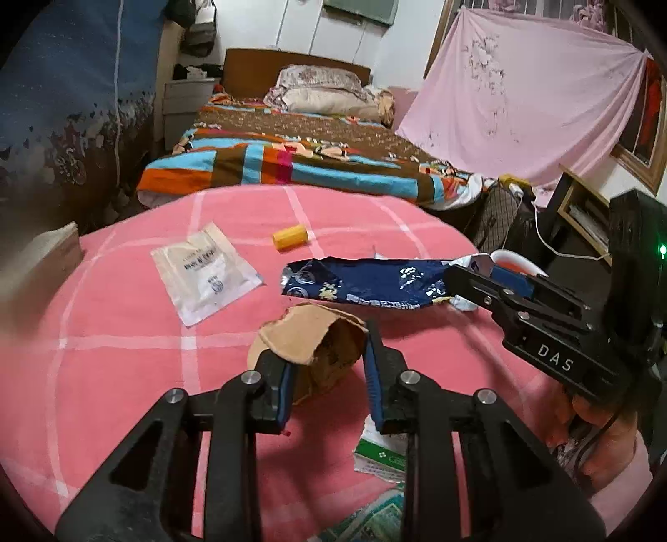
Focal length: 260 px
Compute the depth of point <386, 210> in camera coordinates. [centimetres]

29.5 cm or so.

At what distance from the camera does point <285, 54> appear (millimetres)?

It's 1737 mm away.

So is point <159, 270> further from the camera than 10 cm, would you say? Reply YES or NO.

YES

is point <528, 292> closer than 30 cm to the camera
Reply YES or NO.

YES

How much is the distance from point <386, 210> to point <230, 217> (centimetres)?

That's roughly 17.6 cm.

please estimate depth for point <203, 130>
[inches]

Point <203, 130> sits about 32.0 in away.

